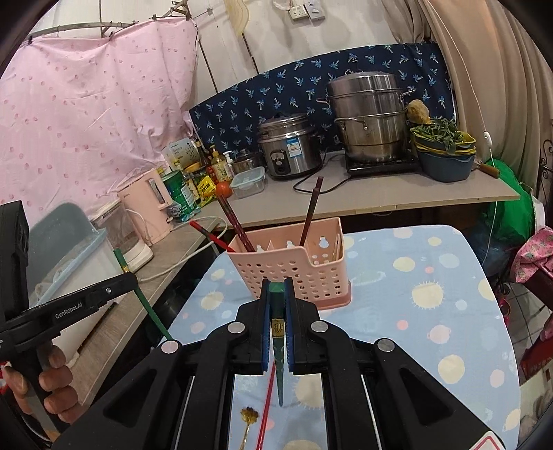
In terms of depth, which comes first from the camera: the point at x=119, y=321 or the point at x=260, y=93? -> the point at x=119, y=321
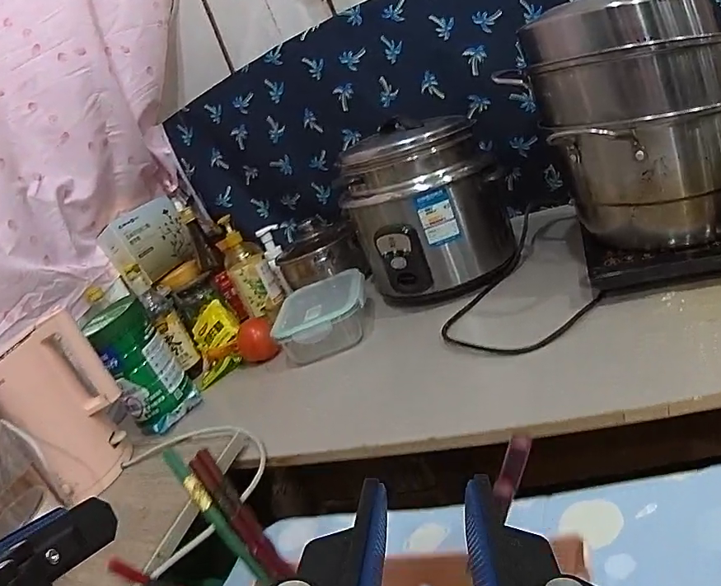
In terms of depth, which comes first from the camera: the point at x=479, y=93 or the point at x=704, y=404? -> the point at x=704, y=404
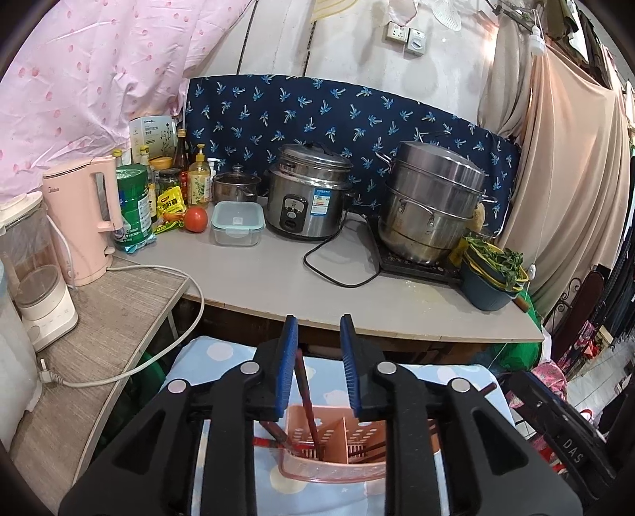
In terms of depth, which comes first from the camera: the point at x=397, y=204 or the point at x=362, y=246? -> the point at x=397, y=204
